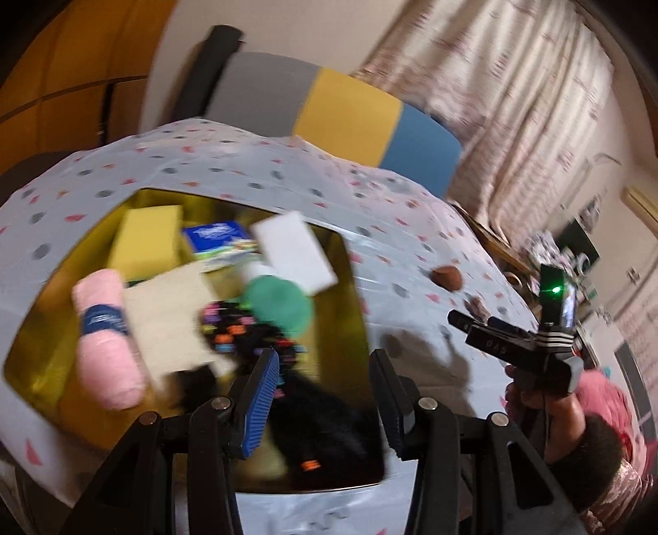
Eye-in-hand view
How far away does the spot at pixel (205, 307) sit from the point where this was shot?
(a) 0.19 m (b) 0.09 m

a

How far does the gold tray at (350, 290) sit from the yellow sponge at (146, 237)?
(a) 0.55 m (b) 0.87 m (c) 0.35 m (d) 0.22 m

d

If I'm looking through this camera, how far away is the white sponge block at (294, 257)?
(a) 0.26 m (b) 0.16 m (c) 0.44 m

a

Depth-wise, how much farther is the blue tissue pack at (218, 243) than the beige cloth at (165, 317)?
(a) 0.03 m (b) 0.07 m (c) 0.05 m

b

